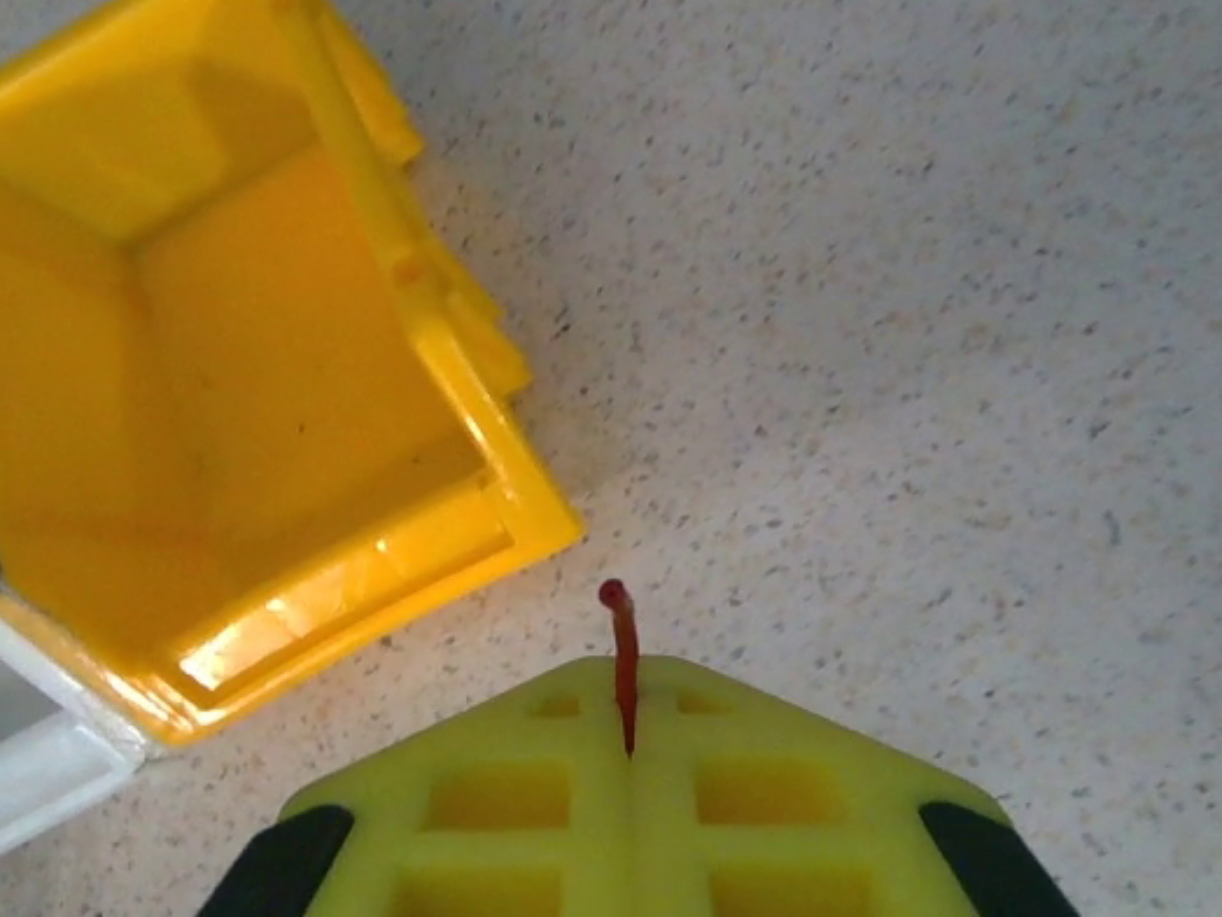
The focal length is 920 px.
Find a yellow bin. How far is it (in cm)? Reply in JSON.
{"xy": [225, 381], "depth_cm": 28.7}
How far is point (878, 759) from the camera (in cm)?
6.9
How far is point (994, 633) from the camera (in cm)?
21.6
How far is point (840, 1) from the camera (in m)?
0.274
